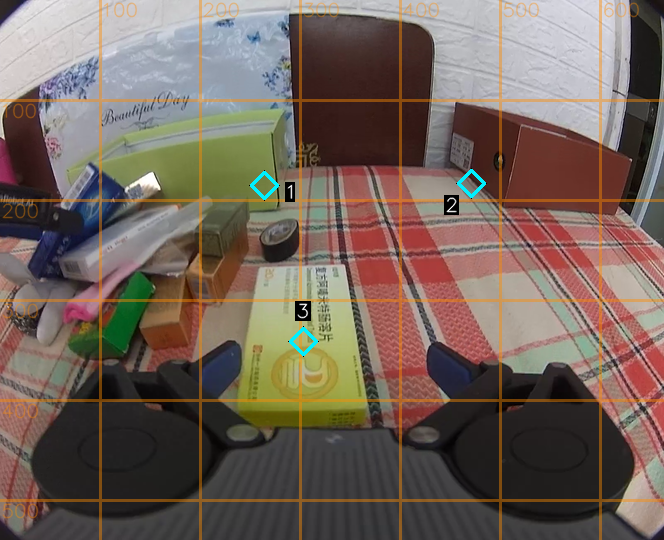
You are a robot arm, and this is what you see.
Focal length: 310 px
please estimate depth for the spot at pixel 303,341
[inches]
6.9 inches.
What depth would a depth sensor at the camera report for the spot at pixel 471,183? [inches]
15.8 inches.
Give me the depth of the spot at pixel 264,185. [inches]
12.3 inches.
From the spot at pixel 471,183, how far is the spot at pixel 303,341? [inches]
13.9 inches.
